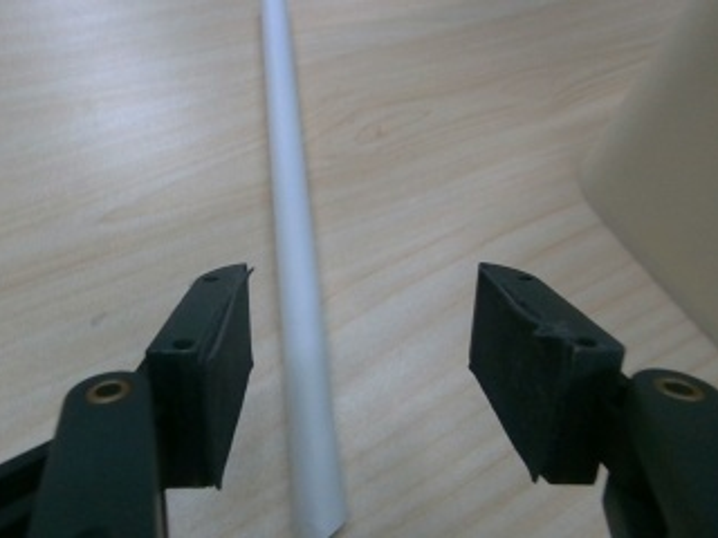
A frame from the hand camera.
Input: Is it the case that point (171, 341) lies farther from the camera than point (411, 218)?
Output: No.
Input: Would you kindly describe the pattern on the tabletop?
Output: The tabletop has a pale wood-grain pattern with fine streaks.
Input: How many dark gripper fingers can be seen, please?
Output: Two fingers
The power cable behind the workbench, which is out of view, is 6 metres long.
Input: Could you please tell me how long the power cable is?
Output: The power cable is 6 metres long.
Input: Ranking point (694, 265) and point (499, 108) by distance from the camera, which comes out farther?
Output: Point (499, 108).
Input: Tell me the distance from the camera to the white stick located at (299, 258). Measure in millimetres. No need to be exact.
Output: 158 mm.
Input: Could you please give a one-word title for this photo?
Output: Gripper
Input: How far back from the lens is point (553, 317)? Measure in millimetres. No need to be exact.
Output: 80 mm.
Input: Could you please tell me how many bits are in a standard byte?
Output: Eight bits
